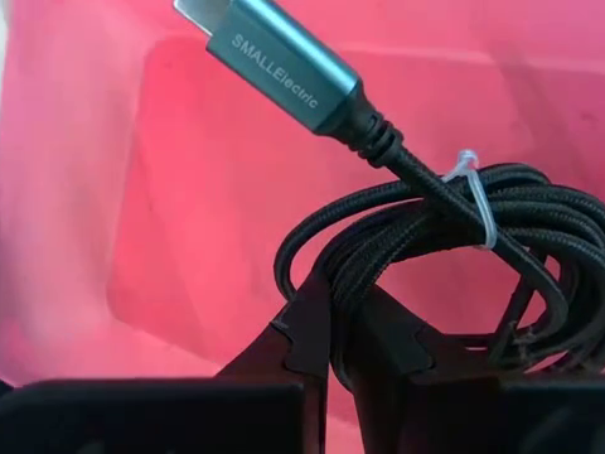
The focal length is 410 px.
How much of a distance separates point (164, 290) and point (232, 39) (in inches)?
7.01

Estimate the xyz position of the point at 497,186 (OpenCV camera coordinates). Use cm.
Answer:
(4.5, -0.9, 9.4)

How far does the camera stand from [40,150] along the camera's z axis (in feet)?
0.64

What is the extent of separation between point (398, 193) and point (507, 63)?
103mm

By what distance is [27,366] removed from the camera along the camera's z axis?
198 millimetres

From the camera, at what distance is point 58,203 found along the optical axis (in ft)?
0.68

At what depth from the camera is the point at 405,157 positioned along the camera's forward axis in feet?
0.28

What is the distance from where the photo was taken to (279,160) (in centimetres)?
19.8

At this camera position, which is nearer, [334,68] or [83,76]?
[334,68]

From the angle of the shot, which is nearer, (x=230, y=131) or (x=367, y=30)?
(x=367, y=30)

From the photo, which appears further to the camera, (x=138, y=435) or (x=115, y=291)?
(x=115, y=291)

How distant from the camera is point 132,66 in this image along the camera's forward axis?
228 millimetres

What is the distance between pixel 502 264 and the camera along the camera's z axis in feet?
0.53

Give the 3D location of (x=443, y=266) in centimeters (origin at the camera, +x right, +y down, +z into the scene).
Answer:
(5.8, 1.6, 16.8)

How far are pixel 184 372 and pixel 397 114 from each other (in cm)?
17.0

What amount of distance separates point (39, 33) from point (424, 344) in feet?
0.69

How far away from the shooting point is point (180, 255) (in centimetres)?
22.4
